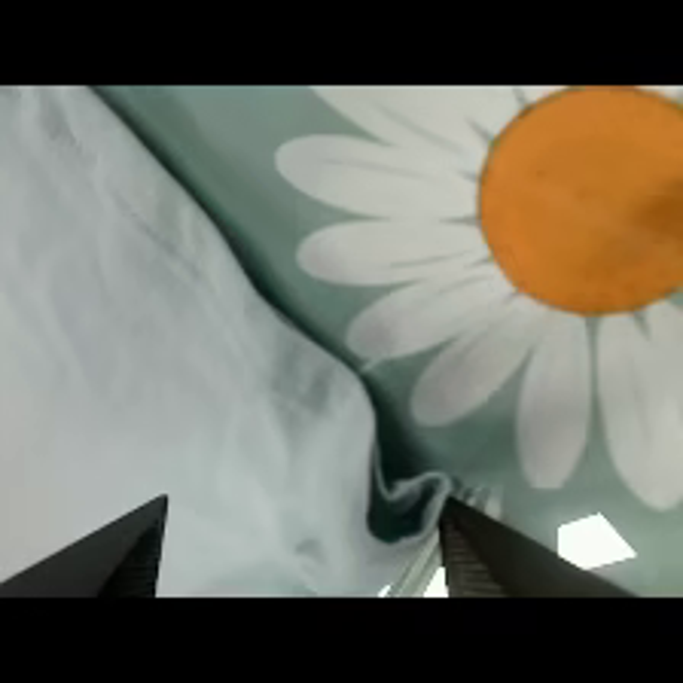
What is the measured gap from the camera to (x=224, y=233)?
0.174 metres

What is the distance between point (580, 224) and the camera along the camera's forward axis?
0.423ft

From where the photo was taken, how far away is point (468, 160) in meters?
0.133

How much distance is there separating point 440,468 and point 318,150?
8.6 cm

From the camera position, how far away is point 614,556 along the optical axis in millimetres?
169

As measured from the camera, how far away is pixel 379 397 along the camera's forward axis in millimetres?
179

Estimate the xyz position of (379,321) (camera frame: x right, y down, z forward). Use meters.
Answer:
(0.020, -0.014, 0.165)

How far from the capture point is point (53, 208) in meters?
0.202

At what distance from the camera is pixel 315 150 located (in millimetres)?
148

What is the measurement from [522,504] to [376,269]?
0.229 ft

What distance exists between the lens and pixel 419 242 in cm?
14.8

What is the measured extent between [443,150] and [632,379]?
0.196 feet

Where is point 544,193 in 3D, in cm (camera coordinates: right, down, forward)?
(4.6, -3.4, 12.9)

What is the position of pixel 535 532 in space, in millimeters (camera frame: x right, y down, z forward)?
(60, 39, 177)

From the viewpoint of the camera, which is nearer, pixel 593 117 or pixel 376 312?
pixel 593 117

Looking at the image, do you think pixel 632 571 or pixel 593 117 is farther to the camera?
pixel 632 571

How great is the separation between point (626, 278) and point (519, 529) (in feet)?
0.246

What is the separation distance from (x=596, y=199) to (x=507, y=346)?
3.7 centimetres

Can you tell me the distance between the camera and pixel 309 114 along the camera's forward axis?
5.69 inches
